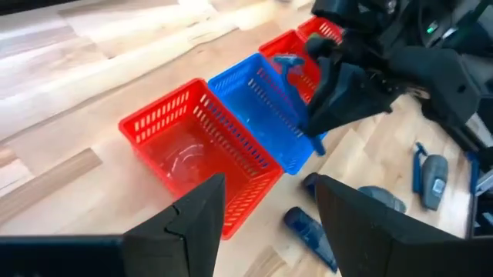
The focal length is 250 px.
claw tip to the red basket @ <190, 141> distance (centimeters) = 22.8
